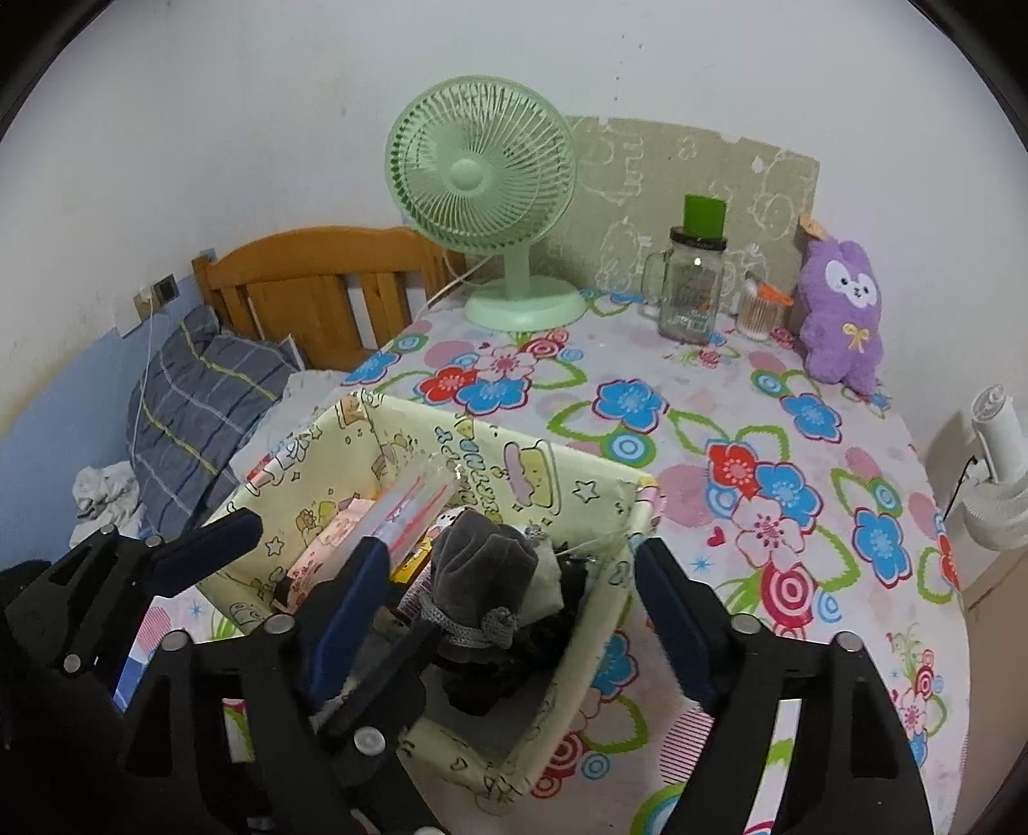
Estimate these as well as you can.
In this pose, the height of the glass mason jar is 130 mm.
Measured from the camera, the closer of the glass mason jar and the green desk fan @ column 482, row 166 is the green desk fan.
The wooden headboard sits 809 mm from the camera.
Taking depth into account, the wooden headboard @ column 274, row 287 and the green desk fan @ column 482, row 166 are 751 mm apart.
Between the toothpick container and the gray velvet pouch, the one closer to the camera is the gray velvet pouch.
